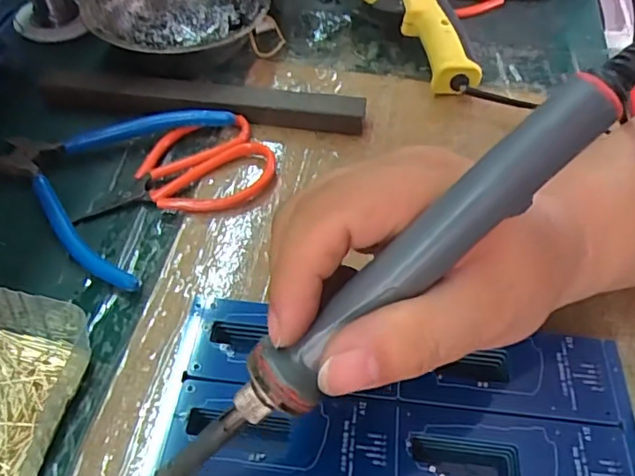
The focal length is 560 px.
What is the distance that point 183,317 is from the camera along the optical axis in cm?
27.6

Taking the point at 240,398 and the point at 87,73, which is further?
the point at 87,73

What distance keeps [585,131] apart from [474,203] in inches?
1.45

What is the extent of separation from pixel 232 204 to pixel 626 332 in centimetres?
21.6

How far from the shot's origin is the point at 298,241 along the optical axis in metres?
0.17

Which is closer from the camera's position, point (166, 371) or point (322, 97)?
point (166, 371)

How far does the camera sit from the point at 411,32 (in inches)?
16.15

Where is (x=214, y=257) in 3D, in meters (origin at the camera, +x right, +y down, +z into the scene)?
(-0.055, 0.011, 0.298)

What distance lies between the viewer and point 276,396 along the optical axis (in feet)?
0.56

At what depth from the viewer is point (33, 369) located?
9.96 inches

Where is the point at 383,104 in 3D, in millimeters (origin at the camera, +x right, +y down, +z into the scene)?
(45, -91, 380)

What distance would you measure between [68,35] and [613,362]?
0.42 m

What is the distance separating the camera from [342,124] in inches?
13.79

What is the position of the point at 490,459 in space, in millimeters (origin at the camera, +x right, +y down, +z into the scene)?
(68, 87, 219)

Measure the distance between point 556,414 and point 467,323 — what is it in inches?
3.68

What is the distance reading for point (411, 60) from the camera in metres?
0.41

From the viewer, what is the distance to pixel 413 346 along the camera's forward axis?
0.529 ft

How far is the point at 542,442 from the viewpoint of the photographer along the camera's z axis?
223 millimetres

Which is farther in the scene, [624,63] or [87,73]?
[87,73]

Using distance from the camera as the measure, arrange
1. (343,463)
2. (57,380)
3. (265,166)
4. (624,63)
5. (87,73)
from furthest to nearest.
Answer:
(87,73) > (265,166) > (57,380) > (343,463) > (624,63)

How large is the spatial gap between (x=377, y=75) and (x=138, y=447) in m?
0.29

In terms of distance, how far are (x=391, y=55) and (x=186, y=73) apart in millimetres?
151

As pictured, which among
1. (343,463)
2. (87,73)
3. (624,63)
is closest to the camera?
(624,63)
